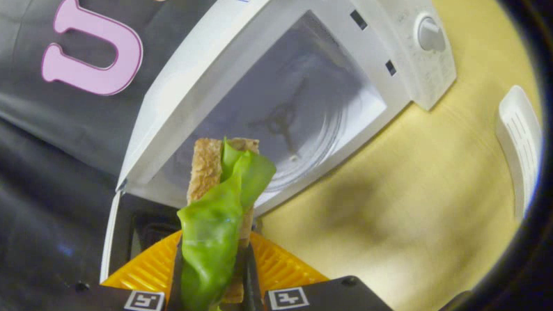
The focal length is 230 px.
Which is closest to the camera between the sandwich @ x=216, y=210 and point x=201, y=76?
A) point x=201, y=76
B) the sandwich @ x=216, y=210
B
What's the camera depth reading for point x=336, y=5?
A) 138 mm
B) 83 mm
A
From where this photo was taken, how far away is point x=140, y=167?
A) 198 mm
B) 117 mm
A
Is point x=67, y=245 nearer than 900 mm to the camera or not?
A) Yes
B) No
A
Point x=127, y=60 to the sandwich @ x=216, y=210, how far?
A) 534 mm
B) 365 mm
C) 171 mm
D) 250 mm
A
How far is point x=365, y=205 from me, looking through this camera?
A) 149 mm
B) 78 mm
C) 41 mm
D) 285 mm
D
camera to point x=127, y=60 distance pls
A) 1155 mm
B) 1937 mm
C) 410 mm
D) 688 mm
C
